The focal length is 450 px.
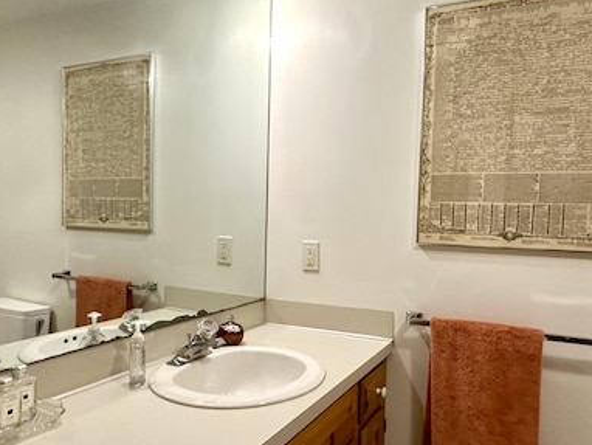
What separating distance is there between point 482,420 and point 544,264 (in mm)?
530

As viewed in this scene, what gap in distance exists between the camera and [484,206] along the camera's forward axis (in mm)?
1434

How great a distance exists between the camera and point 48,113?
1.25 m

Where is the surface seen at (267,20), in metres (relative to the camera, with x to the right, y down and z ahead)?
(-0.11, -0.82, 1.87)

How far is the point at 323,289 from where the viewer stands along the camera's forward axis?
68.6 inches

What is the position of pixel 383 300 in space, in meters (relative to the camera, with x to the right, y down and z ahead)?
(0.33, 0.29, 1.62)

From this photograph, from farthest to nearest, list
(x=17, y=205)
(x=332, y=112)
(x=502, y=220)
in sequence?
(x=332, y=112), (x=502, y=220), (x=17, y=205)

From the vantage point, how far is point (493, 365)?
134 centimetres

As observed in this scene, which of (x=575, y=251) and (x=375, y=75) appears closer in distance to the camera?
(x=575, y=251)

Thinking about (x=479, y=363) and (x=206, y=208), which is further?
(x=206, y=208)

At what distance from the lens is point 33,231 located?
3.95ft

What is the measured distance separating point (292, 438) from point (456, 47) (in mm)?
1290

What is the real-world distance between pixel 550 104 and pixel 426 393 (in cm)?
103

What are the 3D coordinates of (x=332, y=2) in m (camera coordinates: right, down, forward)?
(0.14, -0.83, 1.72)

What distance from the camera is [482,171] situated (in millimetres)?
1435

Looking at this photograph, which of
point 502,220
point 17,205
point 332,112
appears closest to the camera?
point 17,205

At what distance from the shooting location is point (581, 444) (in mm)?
1320

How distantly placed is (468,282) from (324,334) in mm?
570

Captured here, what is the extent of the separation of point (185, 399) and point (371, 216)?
890 mm

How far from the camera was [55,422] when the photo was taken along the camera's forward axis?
1.00 m

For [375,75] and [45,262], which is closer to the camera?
[45,262]

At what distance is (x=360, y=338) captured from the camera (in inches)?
64.2

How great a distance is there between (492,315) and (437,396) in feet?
1.05
